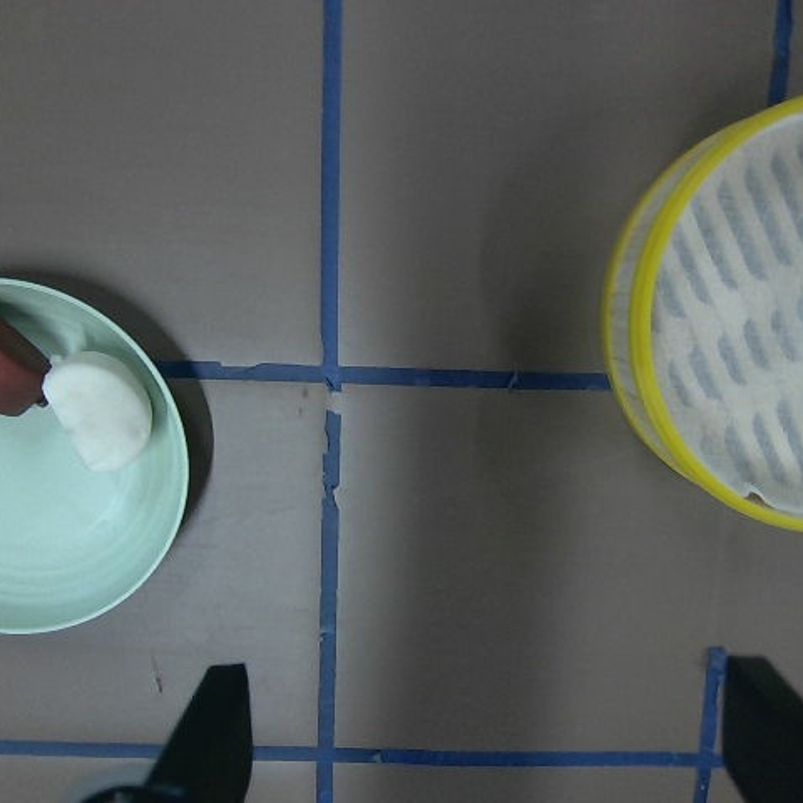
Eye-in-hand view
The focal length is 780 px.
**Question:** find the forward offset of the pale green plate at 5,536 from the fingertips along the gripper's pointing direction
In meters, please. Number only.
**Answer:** 0.293

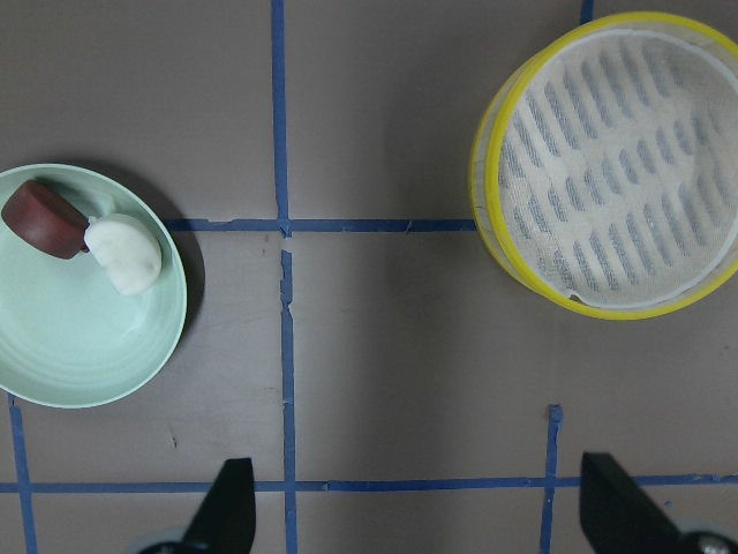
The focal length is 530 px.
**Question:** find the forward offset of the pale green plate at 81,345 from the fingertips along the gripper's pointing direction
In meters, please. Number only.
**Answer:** 0.298

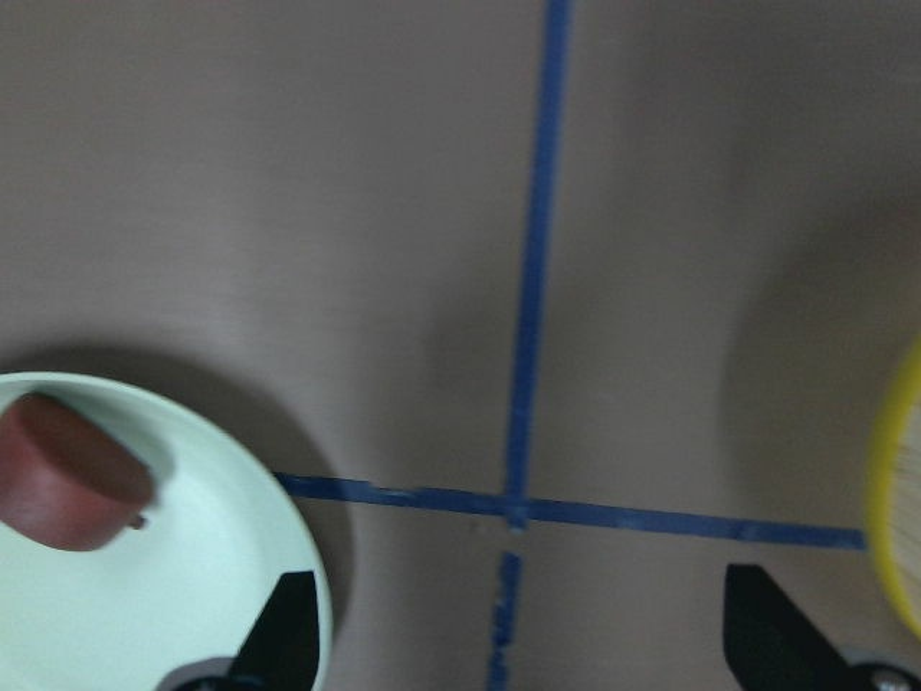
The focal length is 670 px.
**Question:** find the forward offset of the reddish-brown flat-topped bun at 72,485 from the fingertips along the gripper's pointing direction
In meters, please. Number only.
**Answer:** 0.083

